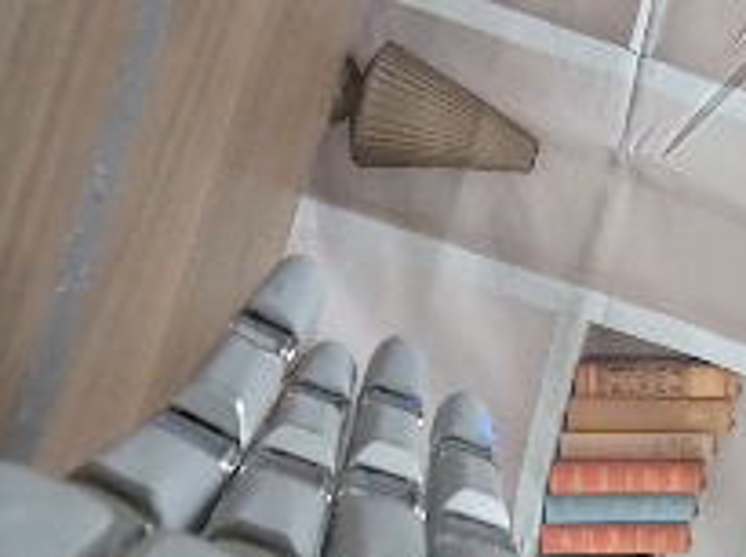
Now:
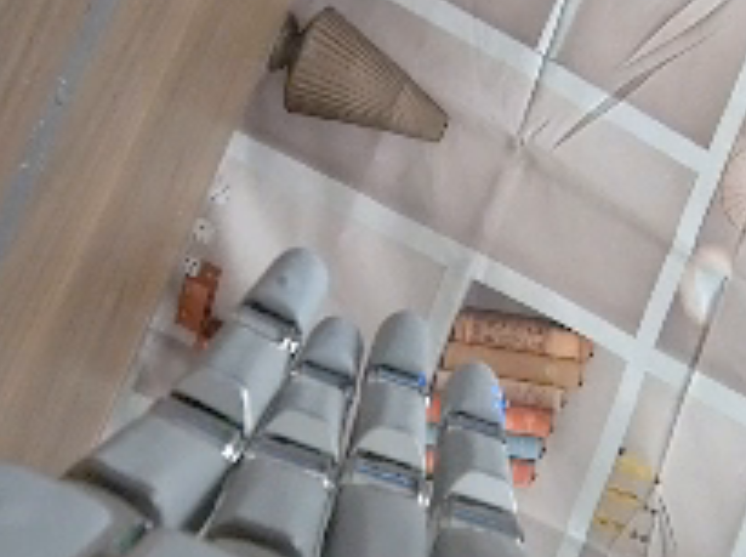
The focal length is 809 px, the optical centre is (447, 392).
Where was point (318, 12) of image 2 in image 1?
[377, 49]
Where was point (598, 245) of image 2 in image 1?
[731, 260]
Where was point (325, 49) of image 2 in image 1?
[389, 88]
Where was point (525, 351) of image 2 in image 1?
[662, 396]
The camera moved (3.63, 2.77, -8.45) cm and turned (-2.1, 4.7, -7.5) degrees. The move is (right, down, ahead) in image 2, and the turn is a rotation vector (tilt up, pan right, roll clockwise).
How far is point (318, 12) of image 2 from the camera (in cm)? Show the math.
Same point in image 1: (377, 49)
Lens distortion: small, but non-square pixels can throw off triangulation
Depth by eye ≈ 59.9 cm
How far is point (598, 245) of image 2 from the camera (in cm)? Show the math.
Same point in image 1: (731, 260)
Lens distortion: small, but non-square pixels can throw off triangulation
Depth by eye ≈ 63.5 cm
